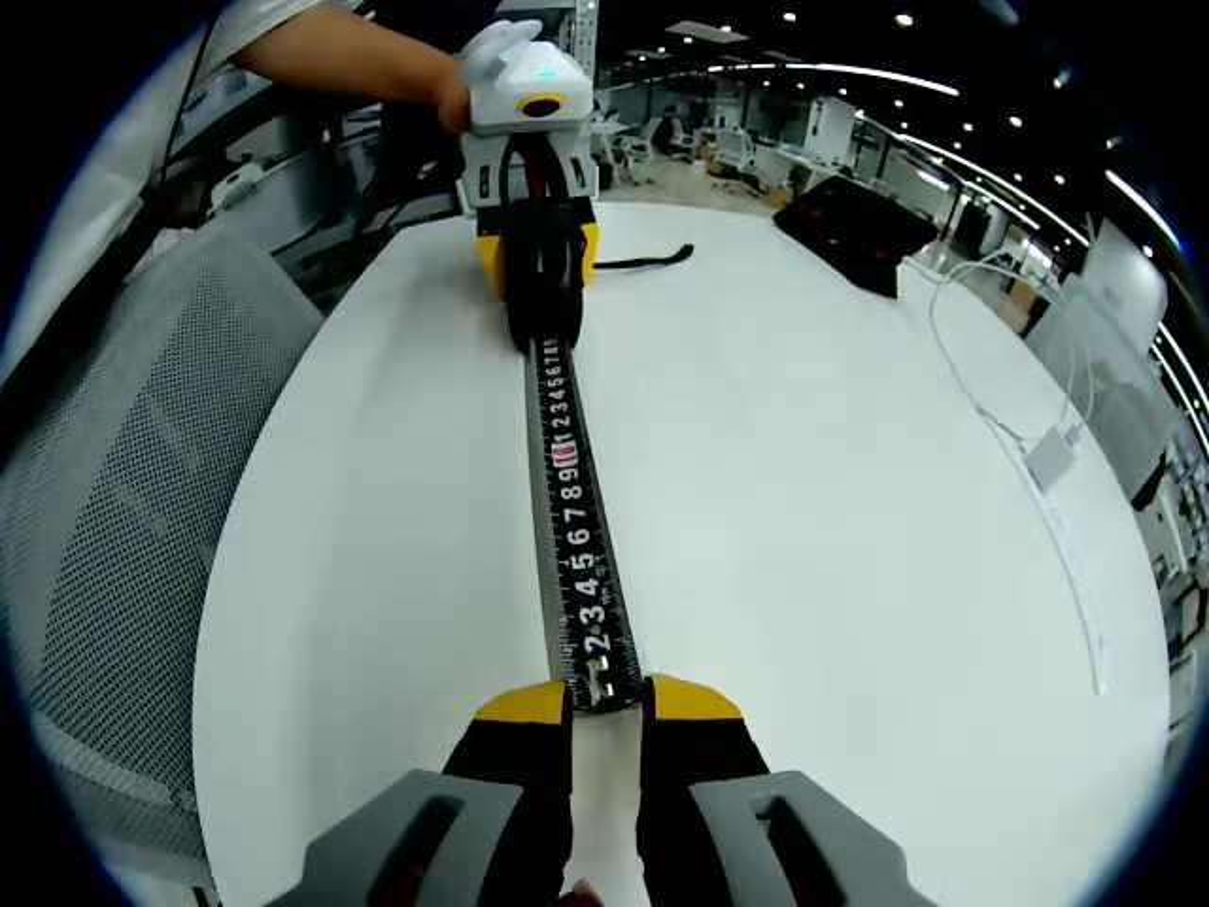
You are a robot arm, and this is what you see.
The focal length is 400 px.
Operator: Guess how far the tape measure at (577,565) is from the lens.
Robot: Maybe 14.4 cm.
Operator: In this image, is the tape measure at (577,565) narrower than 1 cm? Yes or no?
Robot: No.
